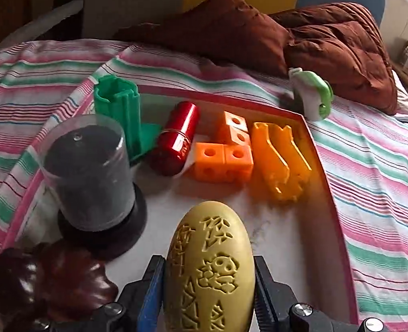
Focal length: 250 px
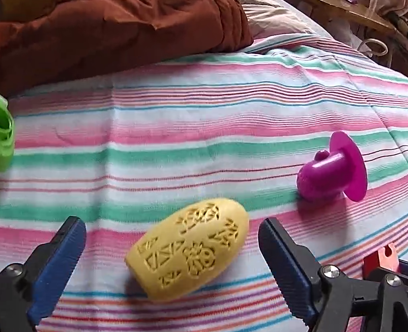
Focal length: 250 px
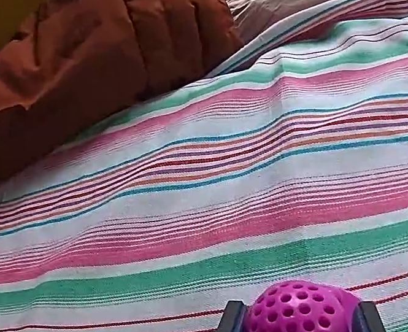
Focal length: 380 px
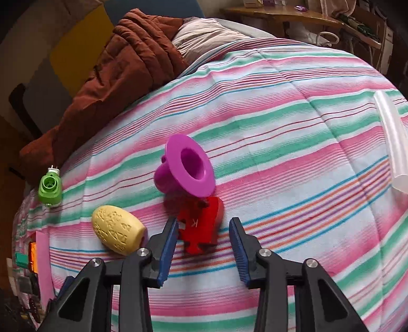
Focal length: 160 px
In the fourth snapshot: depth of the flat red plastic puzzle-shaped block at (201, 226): 0.113 m
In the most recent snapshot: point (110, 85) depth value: 0.238 m
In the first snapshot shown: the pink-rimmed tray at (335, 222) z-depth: 0.139 m
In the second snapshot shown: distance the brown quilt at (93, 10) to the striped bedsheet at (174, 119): 0.140 m
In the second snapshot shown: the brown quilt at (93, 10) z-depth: 0.190 m
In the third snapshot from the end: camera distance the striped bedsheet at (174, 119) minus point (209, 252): 0.091 m
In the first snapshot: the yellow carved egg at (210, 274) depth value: 0.089 m
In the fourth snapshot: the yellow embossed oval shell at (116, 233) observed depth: 0.120 m
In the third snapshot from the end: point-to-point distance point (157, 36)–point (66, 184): 0.172 m
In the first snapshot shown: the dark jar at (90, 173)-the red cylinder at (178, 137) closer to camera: the dark jar
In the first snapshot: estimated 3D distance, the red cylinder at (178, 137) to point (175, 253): 0.090 m
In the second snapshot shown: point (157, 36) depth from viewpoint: 0.226 m
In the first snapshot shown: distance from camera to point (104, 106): 0.139 m
